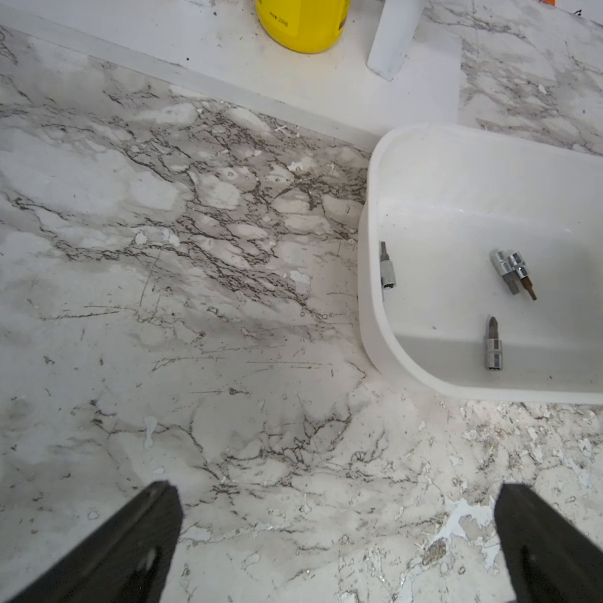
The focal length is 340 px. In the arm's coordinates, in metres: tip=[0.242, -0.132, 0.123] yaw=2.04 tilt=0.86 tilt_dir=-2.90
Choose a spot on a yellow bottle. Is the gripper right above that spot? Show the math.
Yellow bottle: pixel (303, 23)
Spot straight below the gripper: (287, 470)
Gap right in the picture ≈ -0.007 m, after correcting for the viewing angle (in raw pixels, the point is right of the landing spot)
Gap up in the picture ≈ 0.284 m
Picture right, in the arm's axes = (cos(yaw), sin(yaw)) = (cos(2.04), sin(2.04)) = (-0.452, 0.892)
Picture up, in the arm's axes = (-sin(yaw), cos(yaw)) = (-0.892, -0.452)
Move = gap right × picture right + gap up × picture up = -0.007 × (-0.452, 0.892) + 0.284 × (-0.892, -0.452) = (-0.250, -0.135) m
Goal = tip + move = (0.242, -0.132) + (-0.250, -0.135) = (-0.008, -0.267) m
Distance to move = √((-0.250)² + (-0.135)²) = 0.284 m
Lined up (within 0.02 m)? 0.284 ≥ 0.02, so no
